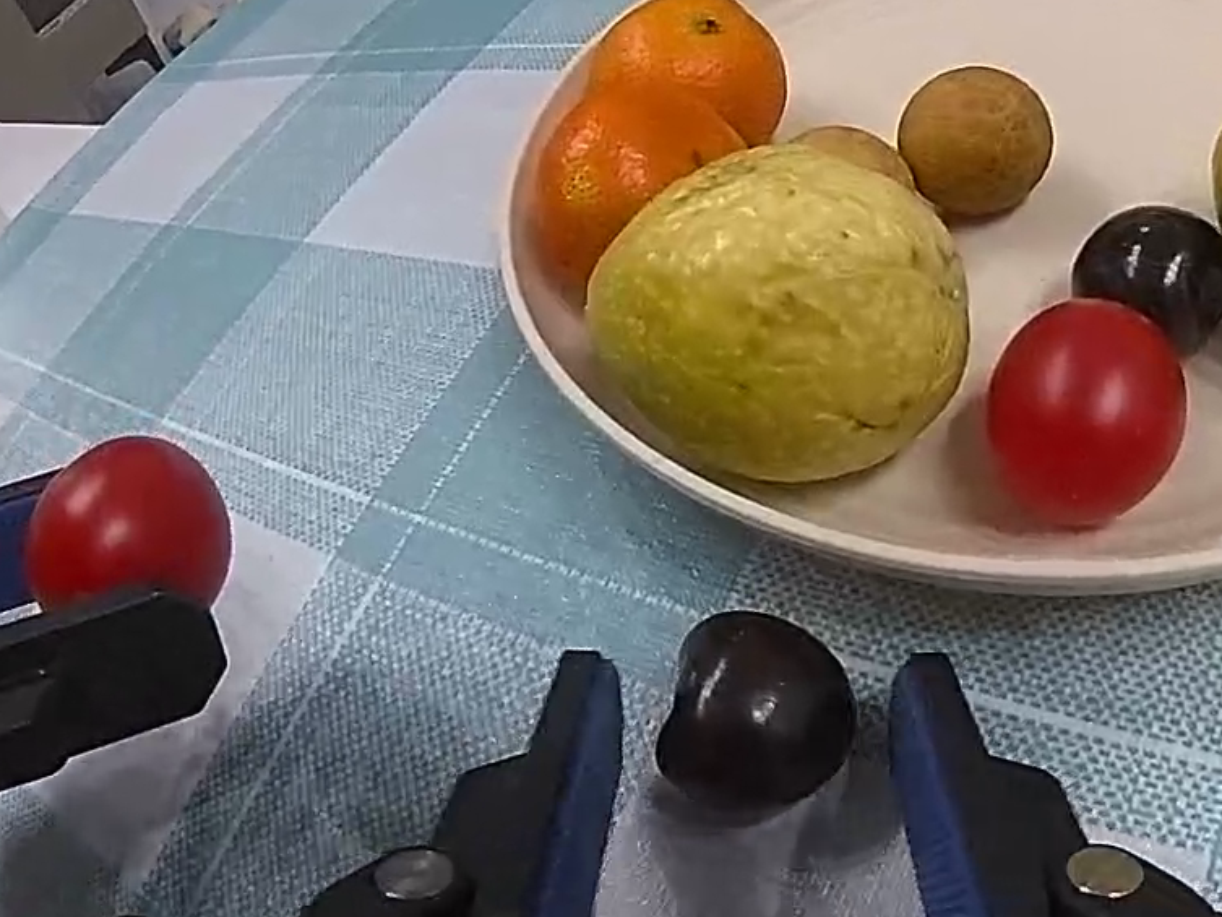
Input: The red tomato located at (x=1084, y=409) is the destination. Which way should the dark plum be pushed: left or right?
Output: right
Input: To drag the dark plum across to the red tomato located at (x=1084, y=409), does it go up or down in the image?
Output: up
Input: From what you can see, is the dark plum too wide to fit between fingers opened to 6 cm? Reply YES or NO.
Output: NO
